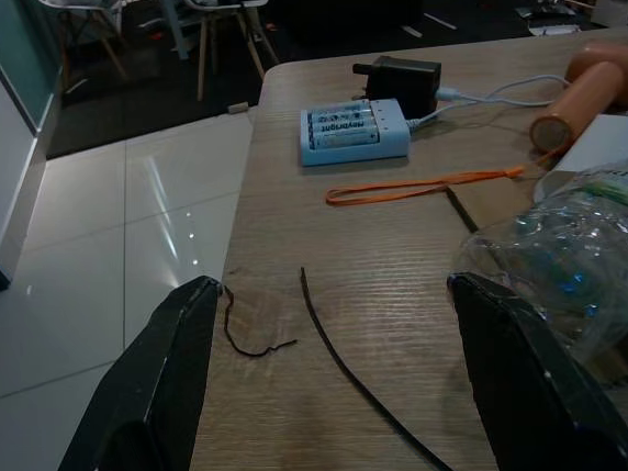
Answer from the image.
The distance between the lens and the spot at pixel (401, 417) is 0.187 m.
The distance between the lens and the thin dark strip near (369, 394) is 0.195 m.
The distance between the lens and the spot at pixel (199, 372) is 0.092 m.
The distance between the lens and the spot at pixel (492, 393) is 0.087 m.
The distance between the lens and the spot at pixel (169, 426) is 0.073 m.
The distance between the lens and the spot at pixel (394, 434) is 0.182 m.
